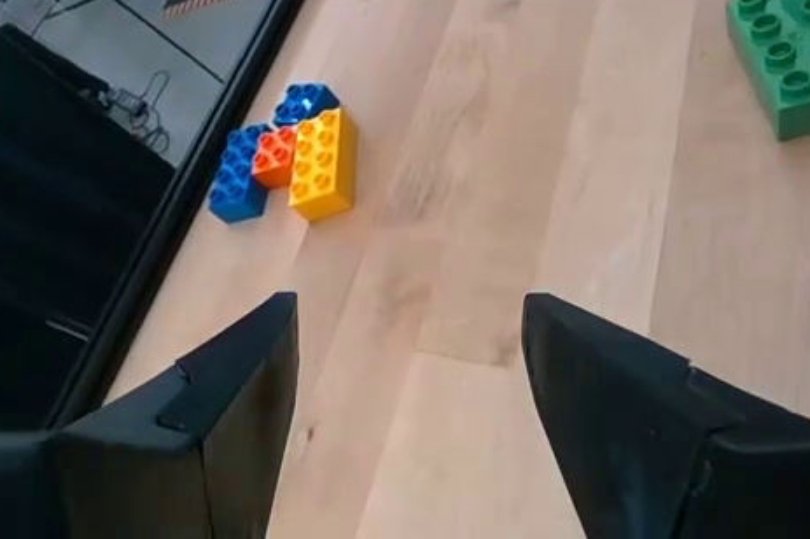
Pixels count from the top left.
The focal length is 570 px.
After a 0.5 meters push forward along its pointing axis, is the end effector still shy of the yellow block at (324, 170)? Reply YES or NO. NO
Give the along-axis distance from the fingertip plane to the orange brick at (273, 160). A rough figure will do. Looks like 0.25 meters.
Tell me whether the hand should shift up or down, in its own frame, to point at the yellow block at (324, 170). Move down.
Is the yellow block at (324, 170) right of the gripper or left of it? From what I can see, left.
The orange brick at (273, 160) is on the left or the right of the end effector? My answer: left.
